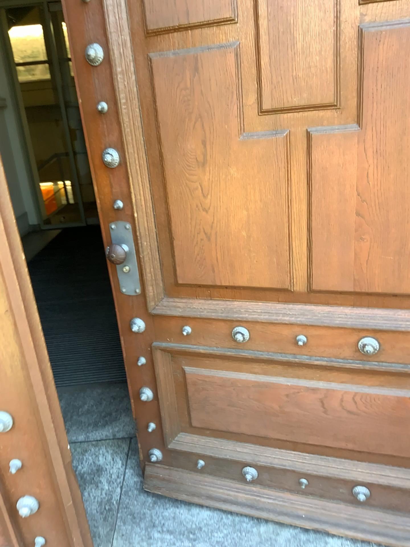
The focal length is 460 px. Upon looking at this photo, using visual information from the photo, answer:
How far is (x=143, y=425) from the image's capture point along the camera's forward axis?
1871 mm

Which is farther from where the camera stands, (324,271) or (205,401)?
(205,401)

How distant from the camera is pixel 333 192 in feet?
4.24

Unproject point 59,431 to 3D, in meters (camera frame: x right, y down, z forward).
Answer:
(-0.39, 0.44, 1.24)

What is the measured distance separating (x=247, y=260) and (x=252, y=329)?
0.78 feet

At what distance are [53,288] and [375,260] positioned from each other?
11.5 feet

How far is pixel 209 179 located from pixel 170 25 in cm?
44

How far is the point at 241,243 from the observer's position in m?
1.44

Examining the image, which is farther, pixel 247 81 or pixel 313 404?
pixel 313 404

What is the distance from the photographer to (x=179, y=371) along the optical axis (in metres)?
1.73

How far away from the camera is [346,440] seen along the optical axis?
1568 millimetres

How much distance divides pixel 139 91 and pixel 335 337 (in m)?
0.97

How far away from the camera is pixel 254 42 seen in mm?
1225

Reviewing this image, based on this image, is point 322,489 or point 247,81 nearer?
point 247,81

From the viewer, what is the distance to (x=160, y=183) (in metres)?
1.48

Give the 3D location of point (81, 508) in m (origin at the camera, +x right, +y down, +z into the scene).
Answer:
(-0.36, 0.71, 1.34)

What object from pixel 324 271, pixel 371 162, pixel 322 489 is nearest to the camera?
pixel 371 162

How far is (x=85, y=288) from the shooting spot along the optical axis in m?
4.30

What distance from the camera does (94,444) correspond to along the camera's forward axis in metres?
2.22

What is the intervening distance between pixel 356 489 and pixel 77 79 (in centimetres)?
166

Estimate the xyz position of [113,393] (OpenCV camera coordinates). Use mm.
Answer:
(-523, 723, 2639)

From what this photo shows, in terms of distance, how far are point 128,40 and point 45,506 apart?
1.36 meters

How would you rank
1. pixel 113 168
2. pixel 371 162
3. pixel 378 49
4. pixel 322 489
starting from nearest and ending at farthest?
pixel 378 49, pixel 371 162, pixel 113 168, pixel 322 489
